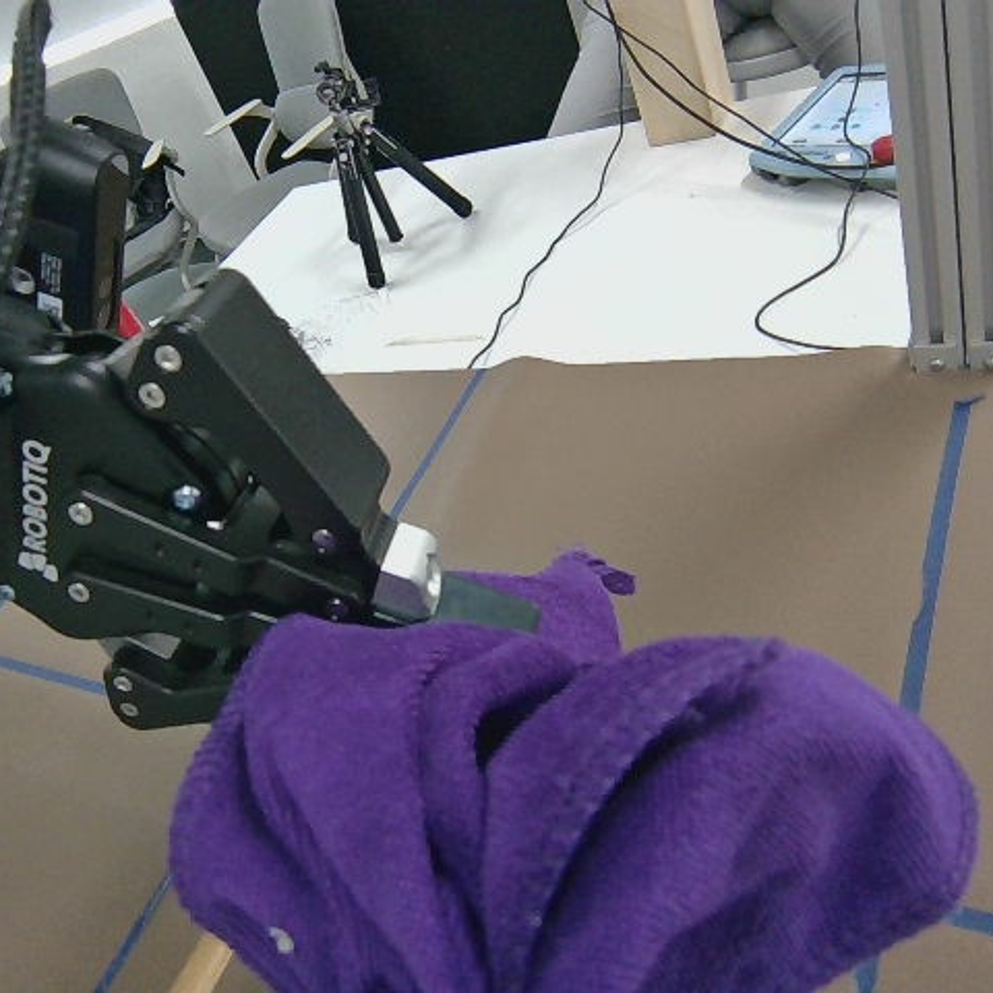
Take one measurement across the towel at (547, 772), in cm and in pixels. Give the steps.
True size ≈ 12.8 cm
Endpoints: (189, 772), (963, 772)
Size in the image = 963 - 189 = 774 px
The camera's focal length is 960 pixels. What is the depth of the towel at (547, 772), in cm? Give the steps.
Distance from the camera = focal length × true size / size in the image = 960 × 12.8 / 774 = 15.9 cm
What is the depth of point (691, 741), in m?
0.151
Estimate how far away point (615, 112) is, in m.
1.436
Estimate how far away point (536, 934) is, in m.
0.144
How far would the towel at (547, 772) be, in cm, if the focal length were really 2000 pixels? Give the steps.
Distance from the camera = focal length × true size / size in the image = 2000 × 12.8 / 774 = 33.1 cm
